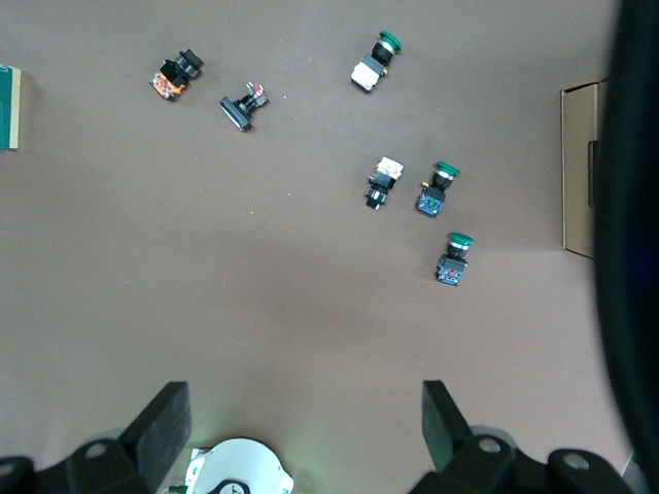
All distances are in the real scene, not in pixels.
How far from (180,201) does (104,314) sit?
24.6cm

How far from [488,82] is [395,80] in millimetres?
136

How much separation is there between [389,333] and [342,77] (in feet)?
1.357

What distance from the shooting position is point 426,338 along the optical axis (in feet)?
2.195

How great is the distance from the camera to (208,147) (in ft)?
2.026

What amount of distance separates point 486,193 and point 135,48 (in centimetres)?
57.6

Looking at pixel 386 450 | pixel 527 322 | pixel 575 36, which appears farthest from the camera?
pixel 386 450

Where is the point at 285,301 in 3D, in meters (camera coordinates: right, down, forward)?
(-0.077, 0.087, 0.665)

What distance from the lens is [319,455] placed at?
0.724 metres

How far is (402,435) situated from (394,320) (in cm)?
22.1

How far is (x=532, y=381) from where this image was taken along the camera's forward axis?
678mm

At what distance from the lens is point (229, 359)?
0.692 m

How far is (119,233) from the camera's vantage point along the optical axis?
2.137ft

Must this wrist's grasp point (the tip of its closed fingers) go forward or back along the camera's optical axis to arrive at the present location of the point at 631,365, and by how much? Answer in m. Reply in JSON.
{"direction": "forward", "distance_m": 0.237}

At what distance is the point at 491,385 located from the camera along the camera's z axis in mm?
683

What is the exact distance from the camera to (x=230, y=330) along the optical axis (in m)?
0.680

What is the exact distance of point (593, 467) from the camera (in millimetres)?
93

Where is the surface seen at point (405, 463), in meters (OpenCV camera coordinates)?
(0.133, 0.392, 0.721)

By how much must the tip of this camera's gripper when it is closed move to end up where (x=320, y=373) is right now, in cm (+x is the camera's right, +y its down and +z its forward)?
(-0.9, 15.6, 52.6)

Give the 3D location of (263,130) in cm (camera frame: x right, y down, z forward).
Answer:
(-10.5, -18.2, 60.9)

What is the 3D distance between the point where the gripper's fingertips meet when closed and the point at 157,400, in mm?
58

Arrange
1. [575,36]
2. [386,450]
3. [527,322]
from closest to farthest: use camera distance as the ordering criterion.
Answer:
[575,36] → [527,322] → [386,450]

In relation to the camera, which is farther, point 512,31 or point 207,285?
point 207,285

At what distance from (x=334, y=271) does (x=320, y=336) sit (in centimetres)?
11.6

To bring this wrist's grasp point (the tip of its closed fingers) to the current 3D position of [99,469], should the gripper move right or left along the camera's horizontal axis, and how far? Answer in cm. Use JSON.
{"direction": "left", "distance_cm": 4.7}

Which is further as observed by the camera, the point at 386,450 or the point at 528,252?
the point at 386,450

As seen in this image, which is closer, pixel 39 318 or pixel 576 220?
pixel 576 220
